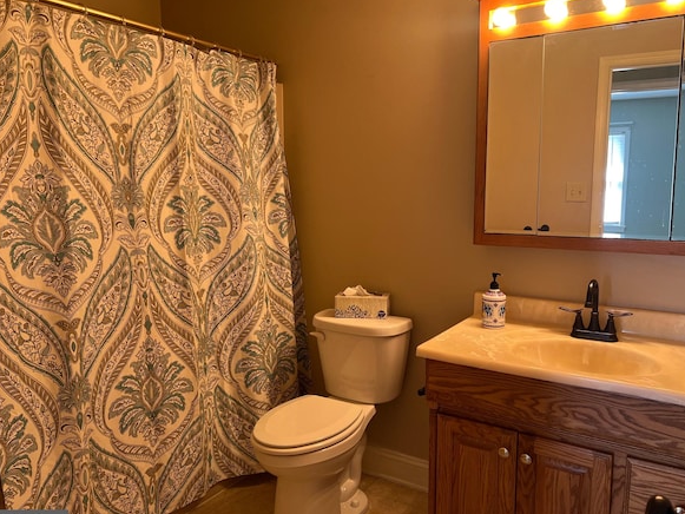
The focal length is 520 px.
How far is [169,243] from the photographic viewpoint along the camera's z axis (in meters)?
2.03

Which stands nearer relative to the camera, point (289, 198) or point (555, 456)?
point (555, 456)

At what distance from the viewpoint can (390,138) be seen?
2.27 metres

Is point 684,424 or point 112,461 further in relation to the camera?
point 112,461

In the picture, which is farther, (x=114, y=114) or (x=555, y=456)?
(x=114, y=114)

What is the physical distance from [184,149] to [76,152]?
0.41 m

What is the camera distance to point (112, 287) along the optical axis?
6.10 ft

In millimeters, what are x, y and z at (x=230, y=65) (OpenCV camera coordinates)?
(-477, -817, 2239)

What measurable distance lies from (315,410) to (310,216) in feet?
3.13

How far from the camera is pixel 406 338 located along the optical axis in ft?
7.35

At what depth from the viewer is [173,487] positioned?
210 cm

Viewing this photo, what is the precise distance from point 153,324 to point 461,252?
1244 millimetres

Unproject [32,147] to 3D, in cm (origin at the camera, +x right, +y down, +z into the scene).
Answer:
(-97, -34, 165)

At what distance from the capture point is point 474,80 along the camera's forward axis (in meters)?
2.04

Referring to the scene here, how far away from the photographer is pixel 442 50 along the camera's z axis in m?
2.10

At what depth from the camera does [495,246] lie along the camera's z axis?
6.76 ft

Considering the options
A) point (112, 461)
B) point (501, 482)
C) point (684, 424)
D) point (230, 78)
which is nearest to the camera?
point (684, 424)

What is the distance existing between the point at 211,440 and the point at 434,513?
102 centimetres

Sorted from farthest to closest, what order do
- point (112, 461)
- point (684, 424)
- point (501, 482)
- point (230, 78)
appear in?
1. point (230, 78)
2. point (112, 461)
3. point (501, 482)
4. point (684, 424)

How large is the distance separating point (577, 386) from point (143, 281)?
4.92ft

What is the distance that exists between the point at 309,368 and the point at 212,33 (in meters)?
1.83

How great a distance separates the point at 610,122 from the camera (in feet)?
5.79

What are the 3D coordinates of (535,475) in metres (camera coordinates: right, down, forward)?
(0.57, 0.64, 1.52)
